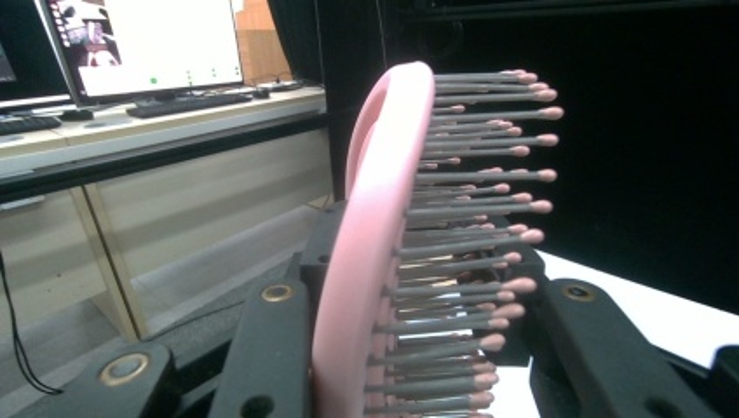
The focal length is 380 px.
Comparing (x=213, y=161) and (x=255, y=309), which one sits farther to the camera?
(x=213, y=161)

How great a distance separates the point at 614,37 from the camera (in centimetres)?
98.5

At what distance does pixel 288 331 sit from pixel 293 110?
62.22 inches

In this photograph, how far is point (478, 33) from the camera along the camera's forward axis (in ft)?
4.103

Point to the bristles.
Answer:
[474, 216]

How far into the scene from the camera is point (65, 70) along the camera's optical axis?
1.224m

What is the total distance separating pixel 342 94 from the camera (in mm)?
1277

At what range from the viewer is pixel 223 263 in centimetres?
167.8

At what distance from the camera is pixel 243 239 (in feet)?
5.692

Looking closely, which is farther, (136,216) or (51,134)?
(136,216)

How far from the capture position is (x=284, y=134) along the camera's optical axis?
43.51 inches

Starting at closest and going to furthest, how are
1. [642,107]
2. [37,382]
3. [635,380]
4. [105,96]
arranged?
[635,380] < [642,107] < [37,382] < [105,96]

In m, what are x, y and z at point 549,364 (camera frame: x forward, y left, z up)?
(0.071, -0.034, -0.029)

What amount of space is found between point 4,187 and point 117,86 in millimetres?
806

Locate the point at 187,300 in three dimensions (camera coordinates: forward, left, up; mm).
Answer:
(1506, 731, -365)

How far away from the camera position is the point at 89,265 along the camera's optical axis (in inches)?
44.93

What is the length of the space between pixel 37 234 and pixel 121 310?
1.187 ft

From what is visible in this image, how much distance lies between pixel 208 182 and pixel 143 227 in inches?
10.23
